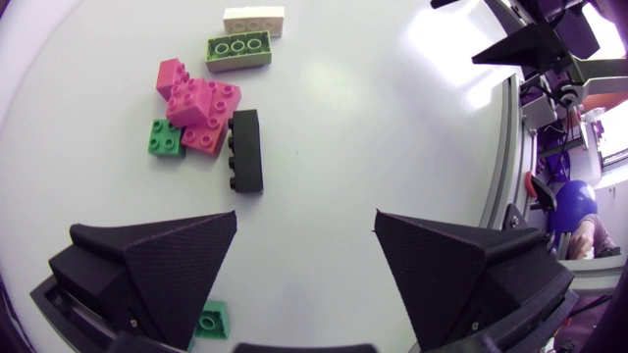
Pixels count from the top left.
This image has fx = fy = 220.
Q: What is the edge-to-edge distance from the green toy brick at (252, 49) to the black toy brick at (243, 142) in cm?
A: 5.7
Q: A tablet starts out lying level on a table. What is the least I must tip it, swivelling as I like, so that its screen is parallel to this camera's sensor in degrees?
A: 13
